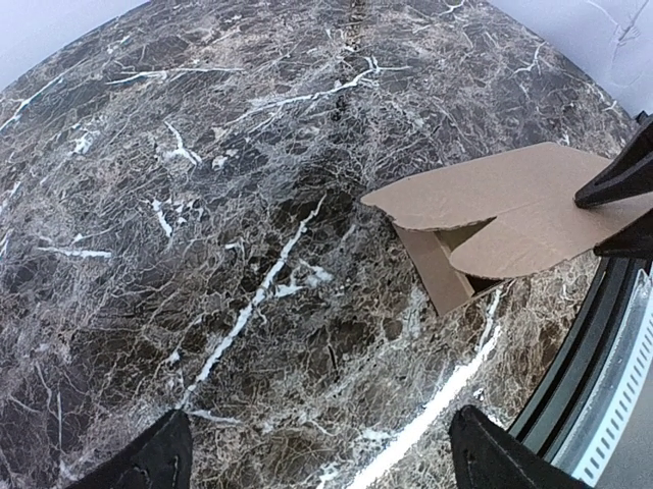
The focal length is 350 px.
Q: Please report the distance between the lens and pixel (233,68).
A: Its depth is about 34.9 cm.
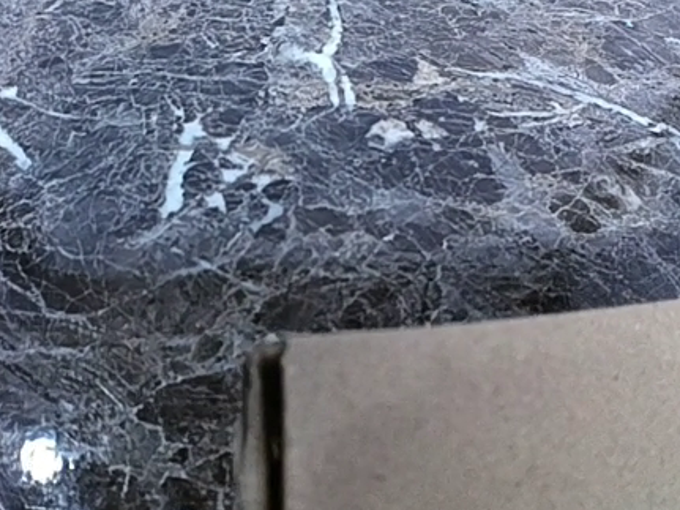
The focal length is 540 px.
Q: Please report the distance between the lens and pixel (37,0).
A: Its depth is about 20.0 cm.
